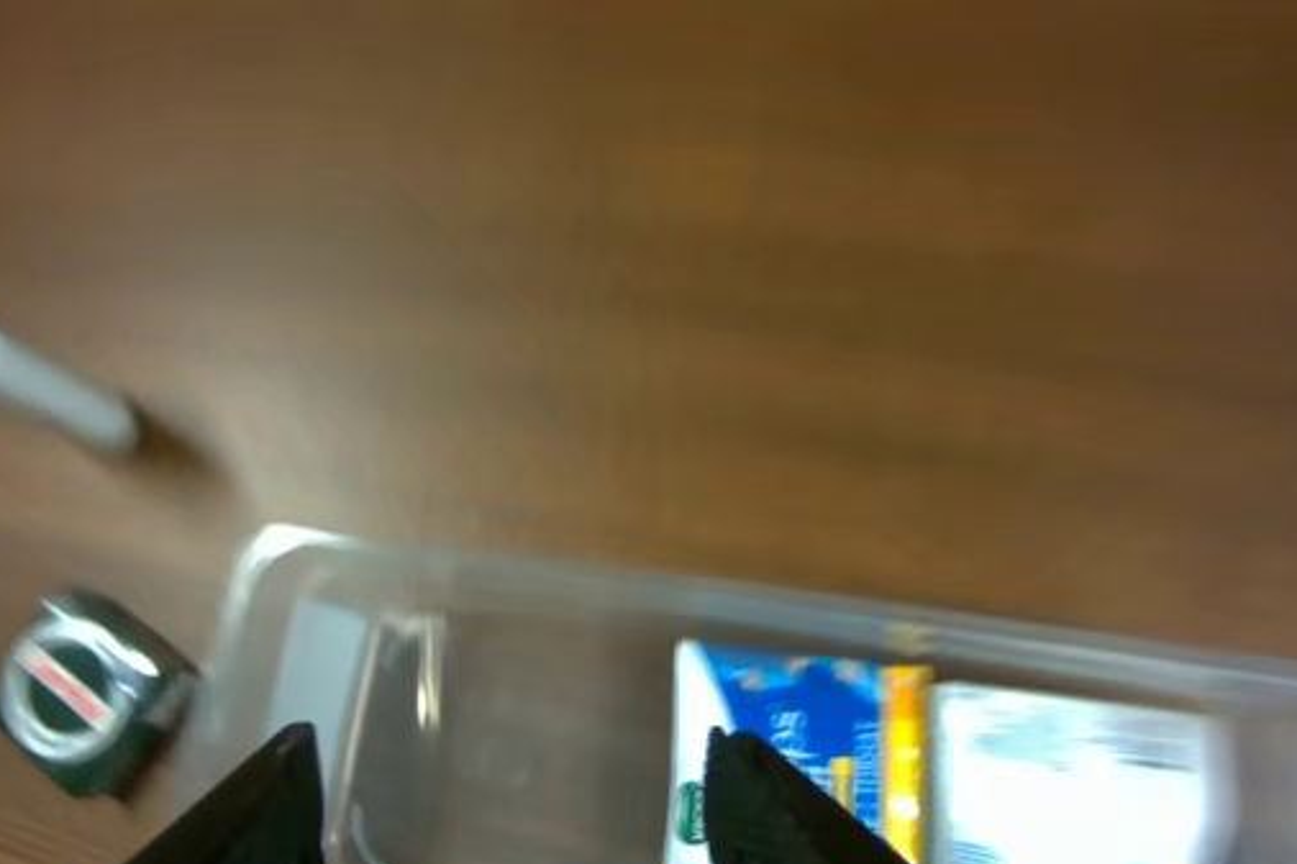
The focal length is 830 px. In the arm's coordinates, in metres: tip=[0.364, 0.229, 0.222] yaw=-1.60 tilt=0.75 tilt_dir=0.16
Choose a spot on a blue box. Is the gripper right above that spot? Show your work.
Blue box: pixel (829, 708)
Spot straight below the gripper: (643, 737)
Error right in the picture: about 0.064 m
Error up in the picture: about 0.010 m
Picture right, in the arm's axes = (cos(yaw), sin(yaw)) = (cos(-1.60), sin(-1.60)) = (-0.029, -1.000)
Picture up, in the arm's axes = (-sin(yaw), cos(yaw)) = (1.000, -0.029)
Move = error right * picture right + error up * picture up = 0.064 * (-0.029, -1.000) + 0.010 * (1.000, -0.029) = (0.008, -0.064) m
Goal = tip + move = (0.364, 0.229) + (0.008, -0.064) = (0.372, 0.165) m
Length of the move = sqrt(0.008^2 + (-0.064)^2) = 0.064 m
Lined up (within 0.02 m)? 0.064 >= 0.02, so no
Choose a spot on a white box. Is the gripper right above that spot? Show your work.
White box: pixel (1070, 796)
Spot straight below the gripper: (643, 737)
Error right in the picture: about 0.129 m
Error up in the picture: about -0.015 m
Picture right, in the arm's axes = (cos(yaw), sin(yaw)) = (cos(-1.60), sin(-1.60)) = (-0.029, -1.000)
Picture up, in the arm's axes = (-sin(yaw), cos(yaw)) = (1.000, -0.029)
Move = error right * picture right + error up * picture up = 0.129 * (-0.029, -1.000) + (-0.015) * (1.000, -0.029) = (-0.019, -0.129) m
Goal = tip + move = (0.364, 0.229) + (-0.019, -0.129) = (0.345, 0.100) m
Length of the move = sqrt((-0.019)^2 + (-0.129)^2) = 0.130 m
Lined up (within 0.02 m)? 0.130 >= 0.02, so no
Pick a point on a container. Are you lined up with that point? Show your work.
Container: pixel (393, 644)
Spot straight below the gripper: (643, 737)
Error right in the picture: about -0.101 m
Error up in the picture: about 0.035 m
Picture right, in the arm's axes = (cos(yaw), sin(yaw)) = (cos(-1.60), sin(-1.60)) = (-0.029, -1.000)
Picture up, in the arm's axes = (-sin(yaw), cos(yaw)) = (1.000, -0.029)
Move = error right * picture right + error up * picture up = -0.101 * (-0.029, -1.000) + 0.035 * (1.000, -0.029) = (0.038, 0.100) m
Goal = tip + move = (0.364, 0.229) + (0.038, 0.100) = (0.402, 0.329) m
Length of the move = sqrt(0.038^2 + 0.100^2) = 0.107 m
Lined up (within 0.02 m)? 0.107 >= 0.02, so no
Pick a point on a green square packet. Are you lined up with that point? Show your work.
Green square packet: pixel (90, 690)
Spot straight below the gripper: (643, 737)
Error right in the picture: about -0.223 m
Error up in the picture: about 0.016 m
Picture right, in the arm's axes = (cos(yaw), sin(yaw)) = (cos(-1.60), sin(-1.60)) = (-0.029, -1.000)
Picture up, in the arm's axes = (-sin(yaw), cos(yaw)) = (1.000, -0.029)
Move = error right * picture right + error up * picture up = -0.223 * (-0.029, -1.000) + 0.016 * (1.000, -0.029) = (0.022, 0.223) m
Goal = tip + move = (0.364, 0.229) + (0.022, 0.223) = (0.386, 0.452) m
Length of the move = sqrt(0.022^2 + 0.223^2) = 0.224 m
Lined up (within 0.02 m)? 0.224 >= 0.02, so no
